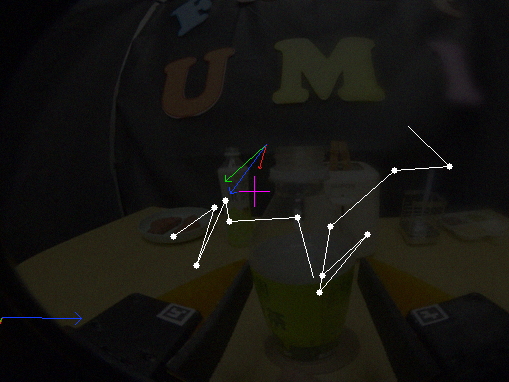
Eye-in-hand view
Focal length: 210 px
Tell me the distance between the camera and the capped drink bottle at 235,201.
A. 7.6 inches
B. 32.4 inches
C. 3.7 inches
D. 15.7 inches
D.
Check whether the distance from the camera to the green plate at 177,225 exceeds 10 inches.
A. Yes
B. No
A.
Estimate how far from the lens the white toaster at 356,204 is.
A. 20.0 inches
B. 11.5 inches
B.
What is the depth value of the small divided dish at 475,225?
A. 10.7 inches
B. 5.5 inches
A.
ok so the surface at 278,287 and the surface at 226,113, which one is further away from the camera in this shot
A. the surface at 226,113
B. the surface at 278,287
A.
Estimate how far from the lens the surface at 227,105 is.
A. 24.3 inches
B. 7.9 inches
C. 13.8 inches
A.
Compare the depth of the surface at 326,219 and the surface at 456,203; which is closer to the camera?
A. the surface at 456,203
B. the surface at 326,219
B.
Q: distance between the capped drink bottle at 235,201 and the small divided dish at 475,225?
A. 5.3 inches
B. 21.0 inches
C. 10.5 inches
B.
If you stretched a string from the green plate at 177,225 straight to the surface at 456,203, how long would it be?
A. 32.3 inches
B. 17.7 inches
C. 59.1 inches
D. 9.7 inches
A.
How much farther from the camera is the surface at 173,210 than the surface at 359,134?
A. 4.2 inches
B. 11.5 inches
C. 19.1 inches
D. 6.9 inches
A.
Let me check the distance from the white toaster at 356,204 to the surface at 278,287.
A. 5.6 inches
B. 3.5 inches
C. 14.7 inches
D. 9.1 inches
D.
